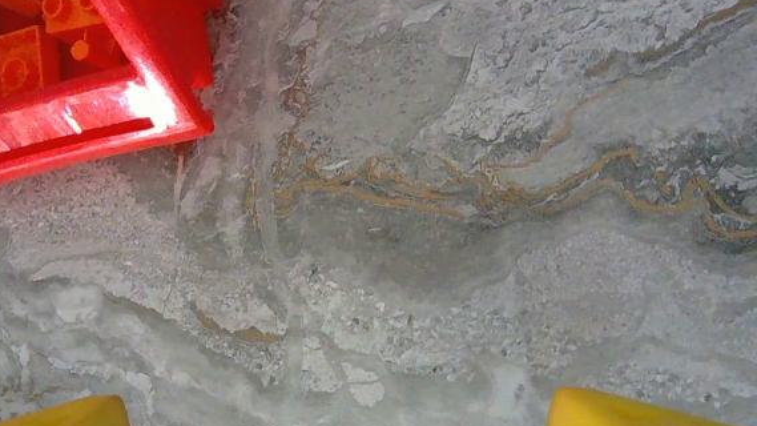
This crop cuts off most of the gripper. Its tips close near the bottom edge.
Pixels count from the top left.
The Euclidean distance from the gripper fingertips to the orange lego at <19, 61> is 193 mm.
